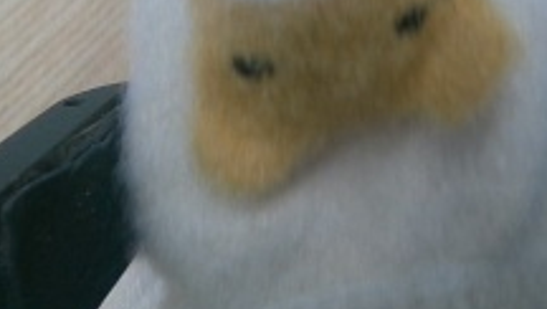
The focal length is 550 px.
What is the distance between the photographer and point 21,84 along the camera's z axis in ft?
0.436

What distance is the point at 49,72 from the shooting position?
0.435ft

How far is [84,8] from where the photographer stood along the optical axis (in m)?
0.134

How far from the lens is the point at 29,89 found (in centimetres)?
13.2

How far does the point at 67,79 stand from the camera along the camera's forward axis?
131 mm

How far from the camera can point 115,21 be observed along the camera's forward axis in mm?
132
